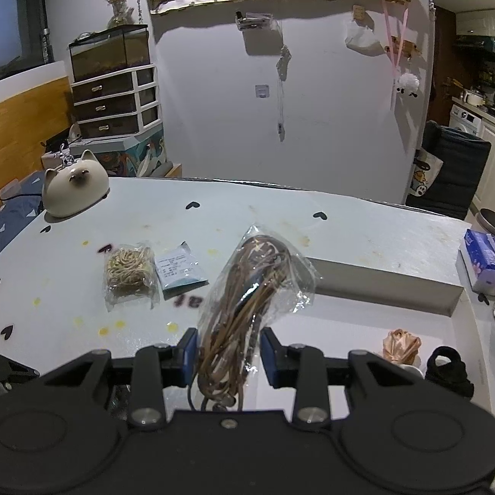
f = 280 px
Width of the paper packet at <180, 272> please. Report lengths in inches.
2.6 inches
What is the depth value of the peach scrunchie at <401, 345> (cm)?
26.9 centimeters
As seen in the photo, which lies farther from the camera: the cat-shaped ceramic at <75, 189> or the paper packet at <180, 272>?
the cat-shaped ceramic
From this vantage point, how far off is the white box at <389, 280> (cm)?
34.1 centimeters
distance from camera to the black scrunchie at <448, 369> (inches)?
9.5 inches
